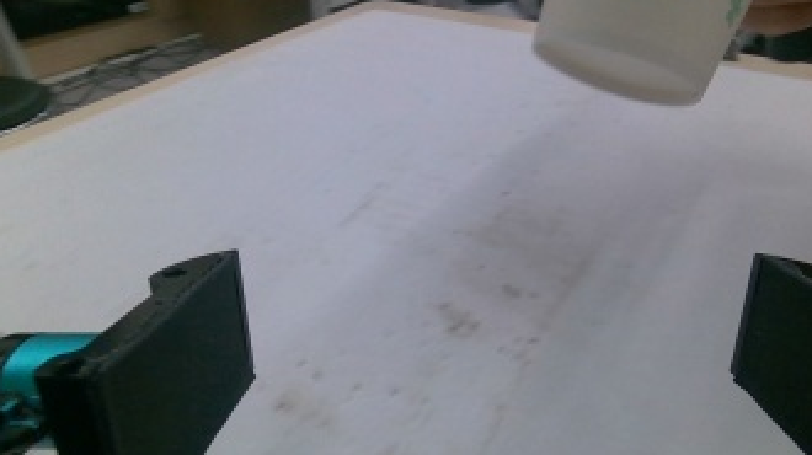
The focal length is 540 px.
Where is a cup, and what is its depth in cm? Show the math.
Location: (636, 28)
Opposite edges: (535, 39), (732, 39)
Size in pixels = 732 - 535 = 197 px
True size ≈ 5.4 cm
Distance = focal length × true size / size in pixels = 540 × 5.4 / 197 = 14.8 cm
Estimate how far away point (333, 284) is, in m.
0.243
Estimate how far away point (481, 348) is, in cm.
21.4
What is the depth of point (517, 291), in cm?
24.1
